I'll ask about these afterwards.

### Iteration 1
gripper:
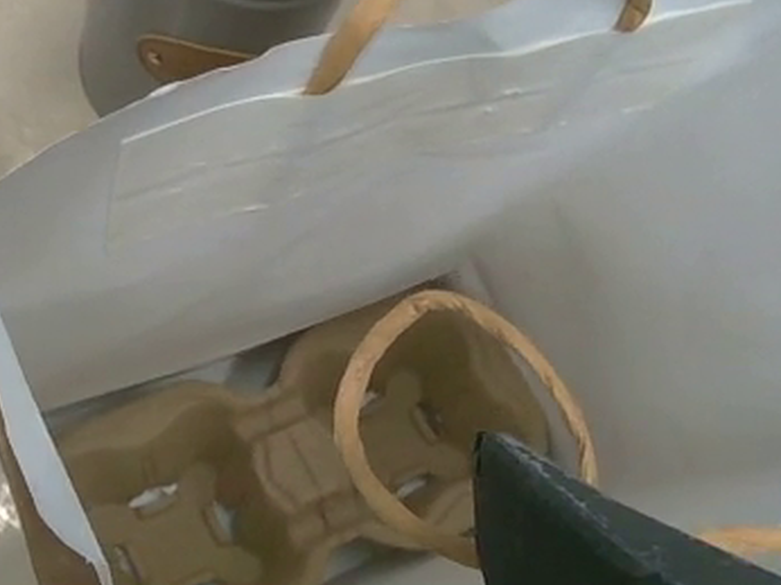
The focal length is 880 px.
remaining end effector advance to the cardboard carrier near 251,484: 10 cm

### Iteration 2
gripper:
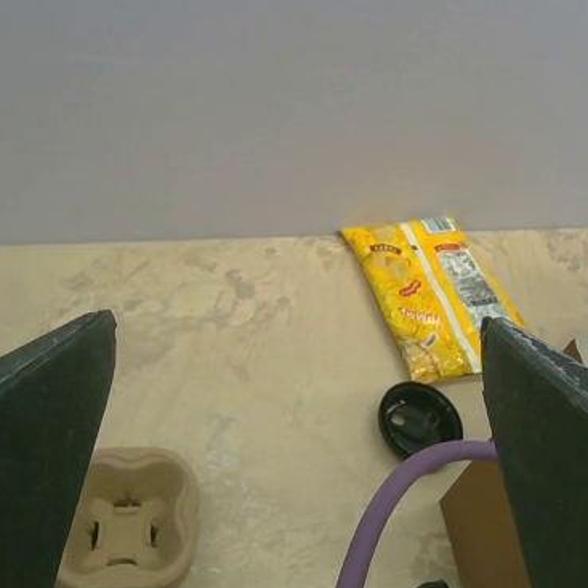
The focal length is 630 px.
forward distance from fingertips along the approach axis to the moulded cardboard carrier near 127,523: 7 cm
